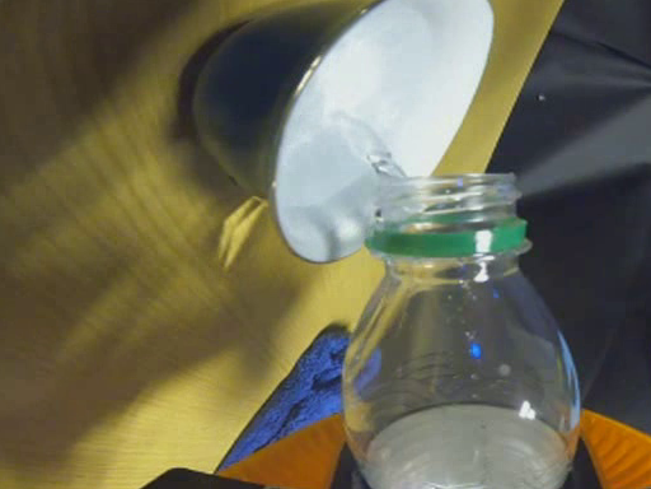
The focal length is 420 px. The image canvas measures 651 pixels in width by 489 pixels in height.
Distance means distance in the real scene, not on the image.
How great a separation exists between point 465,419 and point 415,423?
0.46 inches

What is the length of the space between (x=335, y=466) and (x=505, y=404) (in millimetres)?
51

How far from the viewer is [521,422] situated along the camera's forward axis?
0.254 feet

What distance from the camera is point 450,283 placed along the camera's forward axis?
0.284 feet

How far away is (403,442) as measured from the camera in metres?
0.086

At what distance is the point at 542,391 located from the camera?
0.079 metres

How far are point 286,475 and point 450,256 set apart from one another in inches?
3.03

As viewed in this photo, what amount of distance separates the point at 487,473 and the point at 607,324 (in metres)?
0.498

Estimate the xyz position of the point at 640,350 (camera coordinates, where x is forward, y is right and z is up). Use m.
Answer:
(0.394, 0.383, -0.146)

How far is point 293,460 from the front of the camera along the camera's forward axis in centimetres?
10.3

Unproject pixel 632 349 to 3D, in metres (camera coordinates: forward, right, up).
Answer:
(0.401, 0.375, -0.145)

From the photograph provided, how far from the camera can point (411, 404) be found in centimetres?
8.6

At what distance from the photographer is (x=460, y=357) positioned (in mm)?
83

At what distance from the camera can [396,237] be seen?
8.8 cm

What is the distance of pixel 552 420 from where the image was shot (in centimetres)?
7.8

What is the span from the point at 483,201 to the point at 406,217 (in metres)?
0.017

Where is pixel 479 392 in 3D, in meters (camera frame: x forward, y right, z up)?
(0.080, 0.032, -0.036)

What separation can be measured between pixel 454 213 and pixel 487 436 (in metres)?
0.057
